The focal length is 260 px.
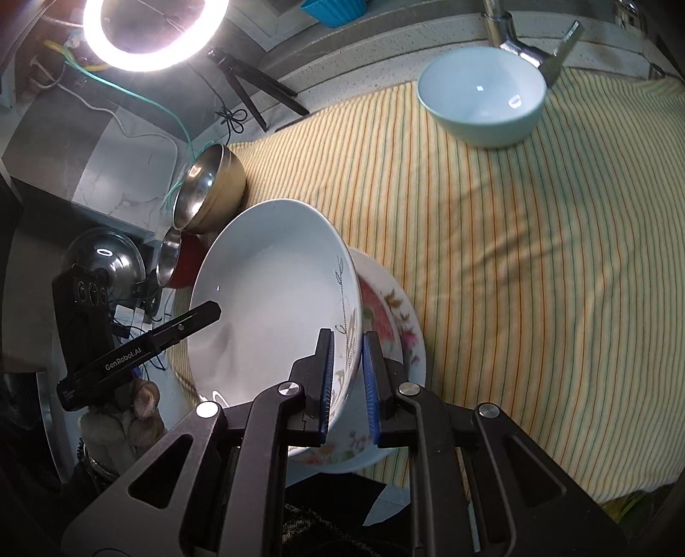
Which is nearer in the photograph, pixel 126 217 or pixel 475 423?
pixel 475 423

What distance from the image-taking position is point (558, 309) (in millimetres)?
139

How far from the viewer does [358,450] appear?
154 millimetres

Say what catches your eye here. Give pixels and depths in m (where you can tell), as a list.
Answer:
- ring light [141, 34]
- pale green bowl [481, 99]: 0.176 m

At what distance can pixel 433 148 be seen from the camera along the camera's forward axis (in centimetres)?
21.9

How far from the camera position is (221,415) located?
64mm

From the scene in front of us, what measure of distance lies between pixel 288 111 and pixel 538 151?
445 mm

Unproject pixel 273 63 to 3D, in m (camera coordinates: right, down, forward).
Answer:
(-0.137, -0.409, 0.386)

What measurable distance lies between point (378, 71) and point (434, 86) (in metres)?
0.237

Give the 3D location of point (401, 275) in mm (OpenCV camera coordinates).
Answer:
(47, 4, 210)

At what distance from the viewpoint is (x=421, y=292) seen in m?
0.199

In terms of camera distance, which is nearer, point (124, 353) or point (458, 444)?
point (458, 444)

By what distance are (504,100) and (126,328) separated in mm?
848

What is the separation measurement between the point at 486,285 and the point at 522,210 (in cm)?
6.7

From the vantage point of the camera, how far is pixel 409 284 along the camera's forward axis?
20.5 centimetres

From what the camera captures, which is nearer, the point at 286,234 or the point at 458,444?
the point at 458,444

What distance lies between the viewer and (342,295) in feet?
0.537

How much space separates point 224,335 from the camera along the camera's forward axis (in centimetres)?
21.1
